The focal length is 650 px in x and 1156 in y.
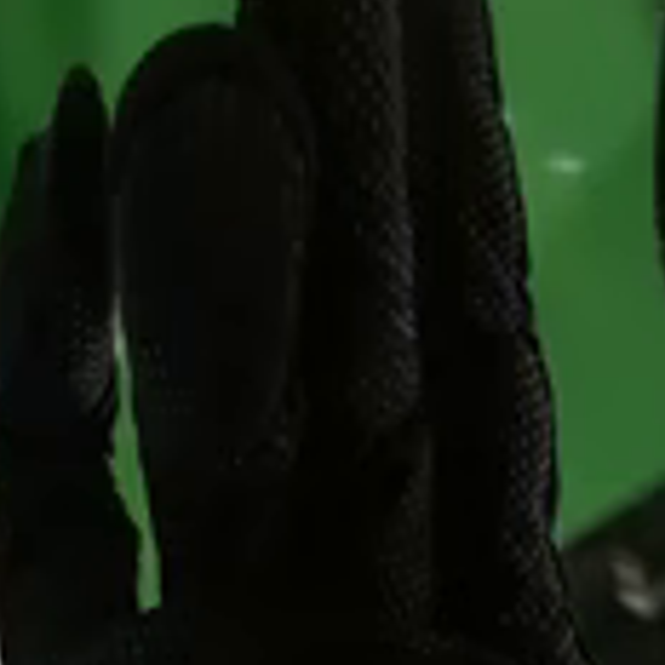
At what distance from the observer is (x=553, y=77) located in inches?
50.33

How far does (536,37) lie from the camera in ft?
4.125

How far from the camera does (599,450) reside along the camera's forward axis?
1.437 meters

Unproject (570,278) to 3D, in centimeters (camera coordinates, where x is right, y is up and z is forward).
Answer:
(48.9, 6.5, 136.8)

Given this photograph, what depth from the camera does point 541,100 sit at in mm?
1286

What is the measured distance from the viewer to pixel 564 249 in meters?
1.356

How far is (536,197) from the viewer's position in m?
1.329

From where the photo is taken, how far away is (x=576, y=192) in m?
1.334

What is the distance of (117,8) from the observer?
115.7 cm

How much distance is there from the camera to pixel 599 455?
144.0 centimetres

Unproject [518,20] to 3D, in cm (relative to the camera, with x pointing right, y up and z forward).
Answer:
(35.5, 33.7, 124.8)

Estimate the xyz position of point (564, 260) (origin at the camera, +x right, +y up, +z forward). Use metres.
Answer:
(0.475, 0.084, 1.359)
